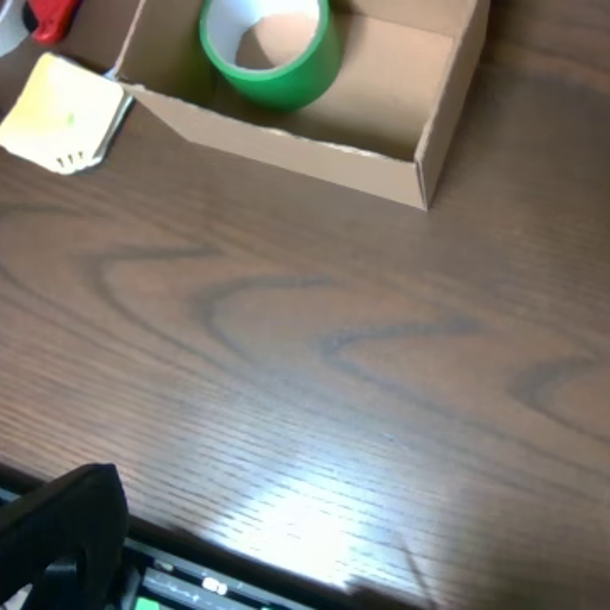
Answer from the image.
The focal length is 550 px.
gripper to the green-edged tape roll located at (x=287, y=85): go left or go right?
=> Left.
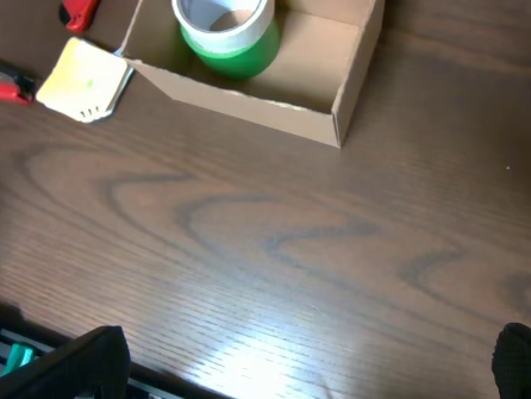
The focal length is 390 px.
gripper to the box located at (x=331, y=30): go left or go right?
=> Right.
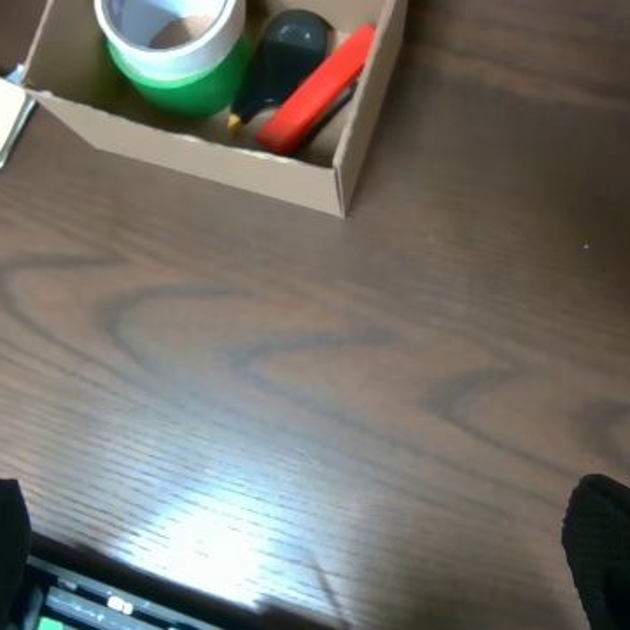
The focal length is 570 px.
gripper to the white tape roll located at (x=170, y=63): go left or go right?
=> Left.
